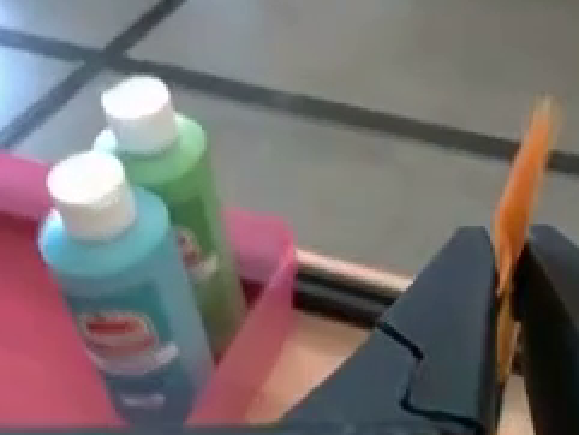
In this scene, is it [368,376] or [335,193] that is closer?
[368,376]

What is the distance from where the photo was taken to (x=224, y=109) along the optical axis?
6.628 feet

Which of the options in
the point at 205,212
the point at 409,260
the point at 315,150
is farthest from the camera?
the point at 315,150

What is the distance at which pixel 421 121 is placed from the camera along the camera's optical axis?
190.6 cm

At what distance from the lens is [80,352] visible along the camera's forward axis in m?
0.469

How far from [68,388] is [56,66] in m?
1.906

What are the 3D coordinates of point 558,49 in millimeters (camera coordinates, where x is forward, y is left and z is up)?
(2058, -746, 466)

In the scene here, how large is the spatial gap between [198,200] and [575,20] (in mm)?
2051

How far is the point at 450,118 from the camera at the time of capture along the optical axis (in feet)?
6.241

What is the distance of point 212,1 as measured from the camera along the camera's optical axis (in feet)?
7.860

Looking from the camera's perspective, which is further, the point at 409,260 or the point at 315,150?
the point at 315,150

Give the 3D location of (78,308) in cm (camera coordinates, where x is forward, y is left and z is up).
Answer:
(34.3, 8.2, -3.5)

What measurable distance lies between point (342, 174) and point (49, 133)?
0.732 m

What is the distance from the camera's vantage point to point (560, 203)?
65.43 inches

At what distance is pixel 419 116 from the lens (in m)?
1.923

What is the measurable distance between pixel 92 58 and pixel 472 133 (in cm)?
106.5

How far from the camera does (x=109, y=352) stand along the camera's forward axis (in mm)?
358

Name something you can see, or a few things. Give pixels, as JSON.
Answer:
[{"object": "orange-tipped paintbrush", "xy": [522, 200]}]
